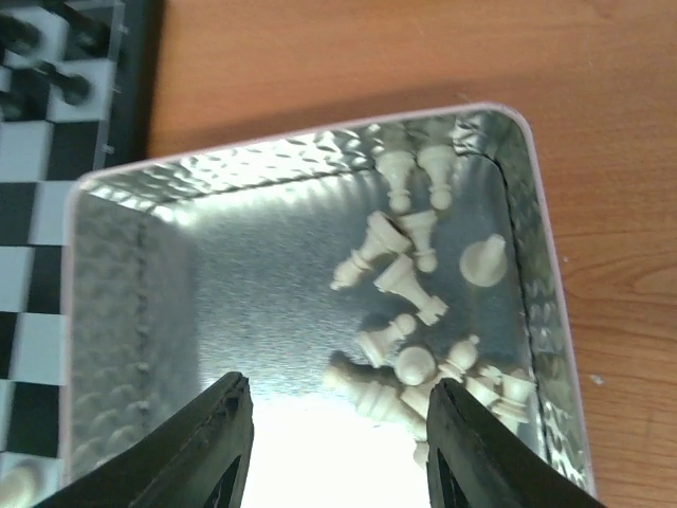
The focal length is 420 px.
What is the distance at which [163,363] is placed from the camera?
7.52 inches

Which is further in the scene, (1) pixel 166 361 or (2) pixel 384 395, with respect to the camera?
(1) pixel 166 361

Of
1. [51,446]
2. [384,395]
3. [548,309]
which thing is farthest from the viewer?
[51,446]

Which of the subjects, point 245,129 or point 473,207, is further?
point 245,129

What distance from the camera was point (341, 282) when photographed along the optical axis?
0.174m

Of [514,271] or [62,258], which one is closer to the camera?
[514,271]

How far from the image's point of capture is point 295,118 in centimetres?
20.0

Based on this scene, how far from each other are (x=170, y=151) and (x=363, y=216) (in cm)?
10.7

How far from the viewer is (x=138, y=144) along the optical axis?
20.5cm

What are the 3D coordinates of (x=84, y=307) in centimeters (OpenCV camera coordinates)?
(-9.9, 2.2, 16.1)

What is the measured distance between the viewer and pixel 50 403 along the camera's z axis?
0.186m

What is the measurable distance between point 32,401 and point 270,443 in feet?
0.369

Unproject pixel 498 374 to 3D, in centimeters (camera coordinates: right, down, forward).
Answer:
(6.0, 4.6, 15.5)

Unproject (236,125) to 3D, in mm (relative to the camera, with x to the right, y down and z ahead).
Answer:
(-50, -63, 205)

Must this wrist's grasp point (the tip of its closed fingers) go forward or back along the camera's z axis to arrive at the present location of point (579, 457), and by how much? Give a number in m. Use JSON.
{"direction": "forward", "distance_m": 0.024}

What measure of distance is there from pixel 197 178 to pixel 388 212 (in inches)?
3.26

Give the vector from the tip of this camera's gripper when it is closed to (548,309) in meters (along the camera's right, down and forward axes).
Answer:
(0.066, -0.014, 0.036)

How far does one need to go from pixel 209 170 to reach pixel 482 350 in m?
0.131

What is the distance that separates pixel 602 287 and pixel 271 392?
14.3 centimetres

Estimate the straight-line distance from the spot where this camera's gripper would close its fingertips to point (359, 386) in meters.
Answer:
0.070

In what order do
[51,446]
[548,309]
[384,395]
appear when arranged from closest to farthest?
[548,309], [384,395], [51,446]

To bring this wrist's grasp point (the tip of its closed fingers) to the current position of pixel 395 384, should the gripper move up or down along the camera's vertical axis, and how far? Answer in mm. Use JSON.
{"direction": "down", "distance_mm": 20}

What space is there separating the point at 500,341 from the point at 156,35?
0.739ft

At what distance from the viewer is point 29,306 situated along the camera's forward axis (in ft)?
0.640

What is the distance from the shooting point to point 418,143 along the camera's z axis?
16.1 cm

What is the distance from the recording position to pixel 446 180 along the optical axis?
0.548 feet

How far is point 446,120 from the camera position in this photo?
14.1 centimetres
